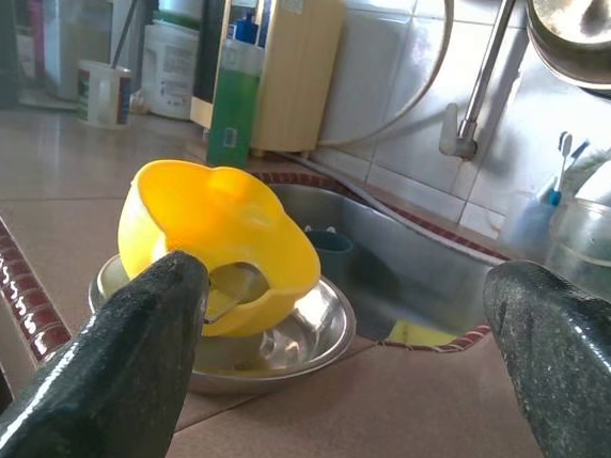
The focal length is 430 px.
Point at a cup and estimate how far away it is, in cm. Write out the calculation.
Location: (103, 85)
Edges: (101, 127), (105, 63)
Span in pixels = √((105 - 101)² + (127 - 63)²) = 64 px
Real span ≈ 9.8 cm
Depth = focal length · real span / span in pixels = 430 · 9.8 / 64 = 65.8 cm
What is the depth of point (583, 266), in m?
0.452
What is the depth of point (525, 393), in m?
0.083
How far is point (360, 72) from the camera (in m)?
0.761
